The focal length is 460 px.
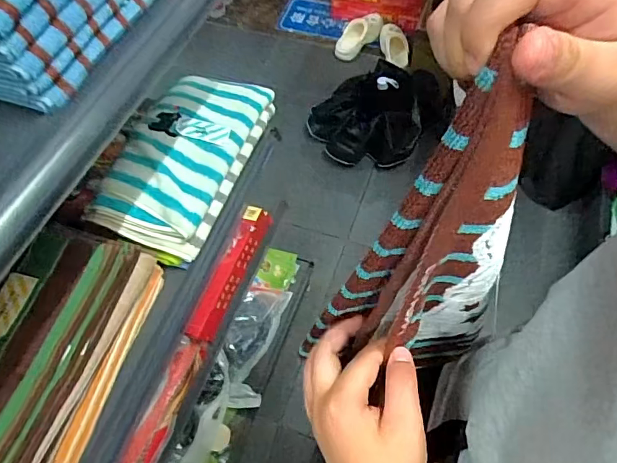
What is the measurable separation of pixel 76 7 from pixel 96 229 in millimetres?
370

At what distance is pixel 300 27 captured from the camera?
86.64 inches

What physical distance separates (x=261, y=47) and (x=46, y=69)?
1.80 metres

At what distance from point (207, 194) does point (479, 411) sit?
516 millimetres

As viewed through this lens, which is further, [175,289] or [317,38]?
[317,38]

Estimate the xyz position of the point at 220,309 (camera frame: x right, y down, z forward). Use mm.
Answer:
(-166, 146, 864)

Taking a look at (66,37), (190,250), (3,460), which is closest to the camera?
(66,37)

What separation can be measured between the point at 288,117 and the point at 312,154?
0.26m

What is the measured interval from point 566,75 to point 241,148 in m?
0.64

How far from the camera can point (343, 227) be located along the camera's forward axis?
154.7cm

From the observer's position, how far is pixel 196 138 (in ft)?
2.48

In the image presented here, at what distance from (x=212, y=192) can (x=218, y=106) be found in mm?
181

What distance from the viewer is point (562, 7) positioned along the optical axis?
18.1 centimetres

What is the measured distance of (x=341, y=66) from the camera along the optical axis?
6.849ft

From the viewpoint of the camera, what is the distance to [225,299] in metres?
0.88

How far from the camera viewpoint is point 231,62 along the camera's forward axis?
76.38 inches

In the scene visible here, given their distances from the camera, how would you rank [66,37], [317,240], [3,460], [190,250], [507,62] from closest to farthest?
[507,62] → [66,37] → [3,460] → [190,250] → [317,240]

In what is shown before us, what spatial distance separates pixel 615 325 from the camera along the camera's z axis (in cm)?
21.7

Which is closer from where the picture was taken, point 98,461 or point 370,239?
point 98,461

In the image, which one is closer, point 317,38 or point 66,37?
point 66,37

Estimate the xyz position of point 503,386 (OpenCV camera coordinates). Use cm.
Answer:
(12.9, 10.3, 30.4)

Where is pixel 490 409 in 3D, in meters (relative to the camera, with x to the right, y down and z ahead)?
(0.123, 0.120, 0.310)

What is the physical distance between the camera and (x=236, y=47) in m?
1.98
